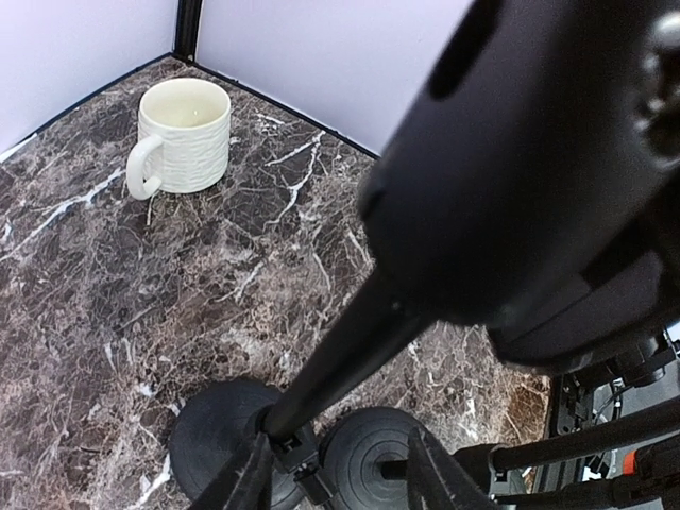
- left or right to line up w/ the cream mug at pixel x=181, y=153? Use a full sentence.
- From the hand's current position, the cream mug at pixel x=181, y=153 is to the left.
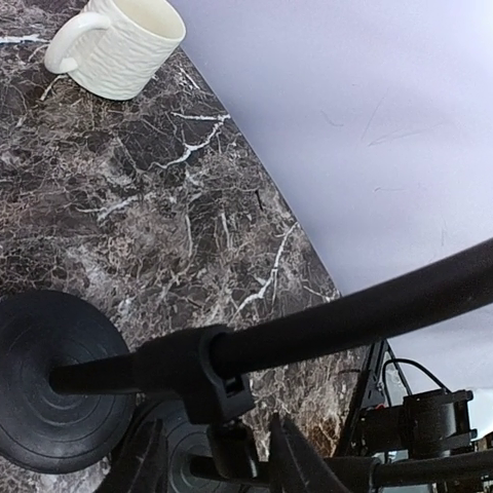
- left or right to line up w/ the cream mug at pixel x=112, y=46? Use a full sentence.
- From the hand's current position, the cream mug at pixel x=112, y=46 is to the left.
